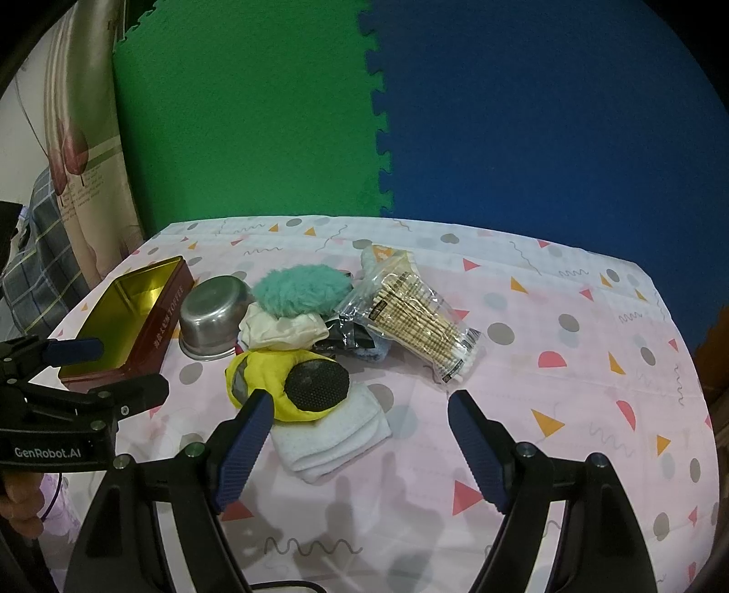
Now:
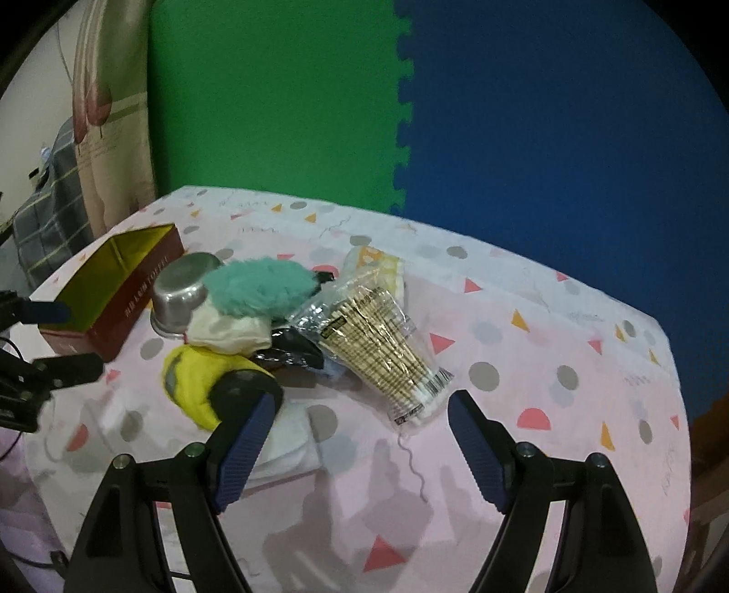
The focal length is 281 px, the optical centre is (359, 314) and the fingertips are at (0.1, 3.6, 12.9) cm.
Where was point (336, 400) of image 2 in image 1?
[385, 377]
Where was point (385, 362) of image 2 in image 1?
[425, 331]
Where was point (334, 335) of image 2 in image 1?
[380, 317]
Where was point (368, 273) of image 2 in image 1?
[393, 263]
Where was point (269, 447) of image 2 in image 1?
[346, 424]
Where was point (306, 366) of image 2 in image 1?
[360, 348]
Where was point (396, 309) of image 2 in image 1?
[424, 287]
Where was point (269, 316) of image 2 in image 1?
[319, 312]
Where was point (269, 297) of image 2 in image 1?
[319, 293]
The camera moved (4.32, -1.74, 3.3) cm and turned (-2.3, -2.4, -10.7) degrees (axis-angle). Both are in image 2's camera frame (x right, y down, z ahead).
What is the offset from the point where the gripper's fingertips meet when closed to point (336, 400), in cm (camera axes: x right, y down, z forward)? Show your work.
Same point in image 1: (385, 377)
Lens distortion: small
Corrected for the turn = (385, 377) rotated by (2.3, 2.4, 10.7) degrees = (386, 370)
Shift in x = 386 − 336 = 50 px
Pixels from centre = 386 − 359 = 27 px
Depth = (focal length × move right − pixels from centre × move ahead) / shift = (281 × 4.32 − 27 × 3.3) / 50 = (1213.92 − 89.1) / 50 = 1124.82 / 50 = 22.5 cm
Right of the camera ≈ -1.9 cm
Down from the camera ≈ 7.1 cm
From the fingertips = (right, down, depth) − fingertips = (-1.9, 7.1, 22.5) − (0.1, 3.6, 12.9) = (-2.0, 3.5, 9.6) cm
Is that point where the fingertips would close? no
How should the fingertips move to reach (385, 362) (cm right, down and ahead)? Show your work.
Same point in image 1: (425, 331)
Lens distortion: small
Corrected for the turn = (425, 331) rotated by (2.3, 2.4, 10.7) degrees = (434, 333)
Shift in x = 434 − 385 = 49 px
Pixels from centre = 434 − 359 = 75 px
Depth = (focal length × move right − pixels from centre × move ahead) / shift = (281 × 4.32 − 75 × 3.3) / 49 = (1213.92 − 247.5) / 49 = 966.42 / 49 = 19.7 cm
Right of the camera = (x − centre x) × depth / focal length = (385 − 359) × 19.7 / 281 = 1.8 cm
Down from the camera = (y − centre y) × depth / focal length = (362 − 314) × 19.7 / 281 = 3.4 cm
From the fingertips = (right, down, depth) − fingertips = (1.8, 3.4, 19.7) − (0.1, 3.6, 12.9) = (1.7, -0.2, 6.8) cm
Is that point where the fingertips would close? no
